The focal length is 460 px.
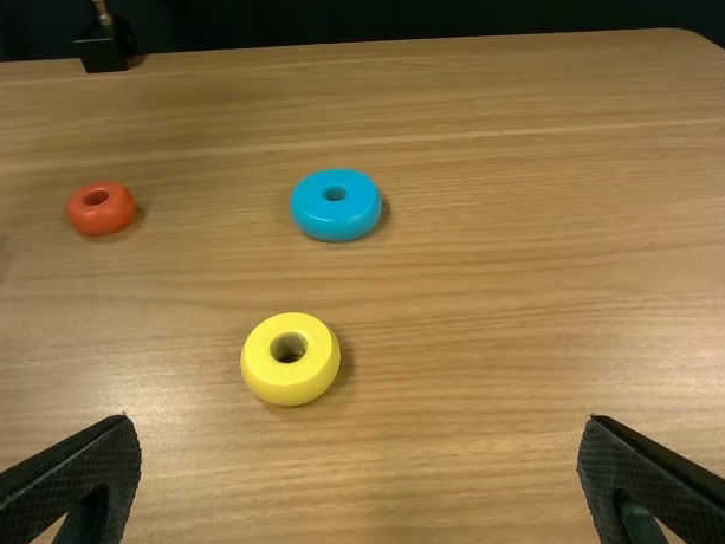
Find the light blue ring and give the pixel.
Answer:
[336, 226]

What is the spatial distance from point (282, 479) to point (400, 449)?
0.054 m

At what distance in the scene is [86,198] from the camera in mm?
317

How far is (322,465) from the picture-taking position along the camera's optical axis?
205mm

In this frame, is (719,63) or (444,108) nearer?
(444,108)

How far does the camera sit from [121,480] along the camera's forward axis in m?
0.088

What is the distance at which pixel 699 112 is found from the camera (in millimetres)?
426

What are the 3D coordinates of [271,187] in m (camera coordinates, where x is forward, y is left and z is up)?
(0.353, 0.070, 0.065)

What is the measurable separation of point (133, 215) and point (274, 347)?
172mm

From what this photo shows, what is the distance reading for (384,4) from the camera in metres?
0.598

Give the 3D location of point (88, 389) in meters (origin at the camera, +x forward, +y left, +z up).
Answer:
(0.232, 0.141, -0.061)

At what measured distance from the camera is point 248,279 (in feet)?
0.936

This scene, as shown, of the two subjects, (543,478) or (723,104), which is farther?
(723,104)

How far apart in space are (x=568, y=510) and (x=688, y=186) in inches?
11.00

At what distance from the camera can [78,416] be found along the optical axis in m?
0.222

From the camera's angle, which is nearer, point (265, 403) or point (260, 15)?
point (265, 403)

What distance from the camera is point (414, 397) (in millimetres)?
228

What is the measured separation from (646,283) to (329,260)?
19.5 cm
